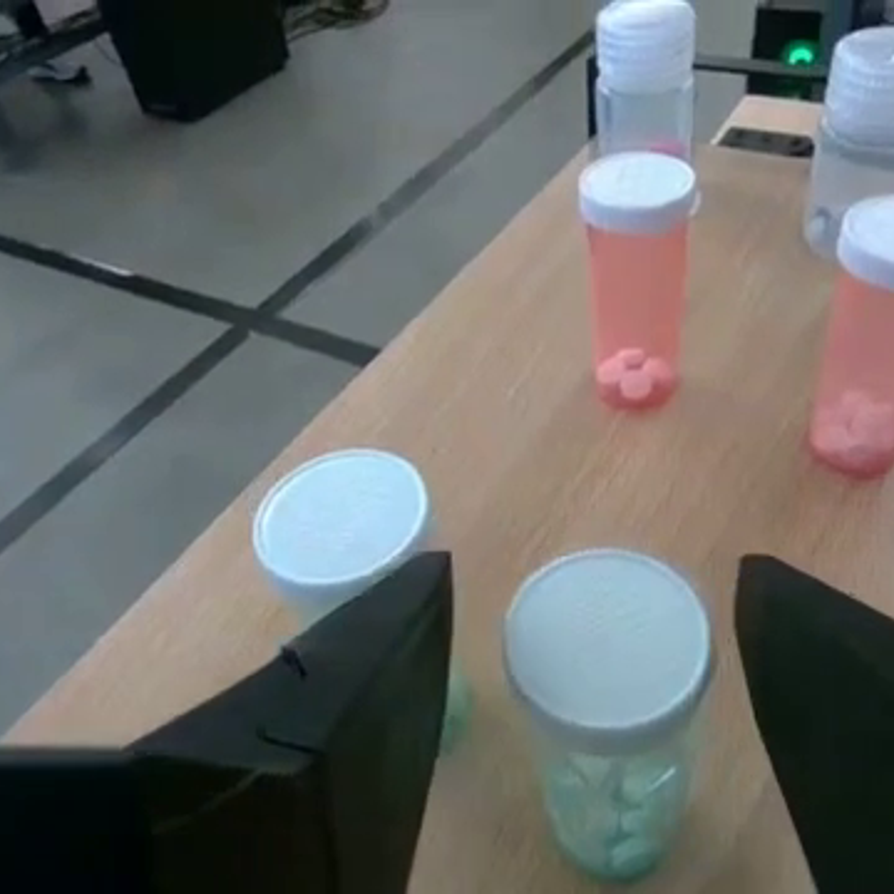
The camera sees the white cap at column 607, row 622 at a depth of 0.101 m.
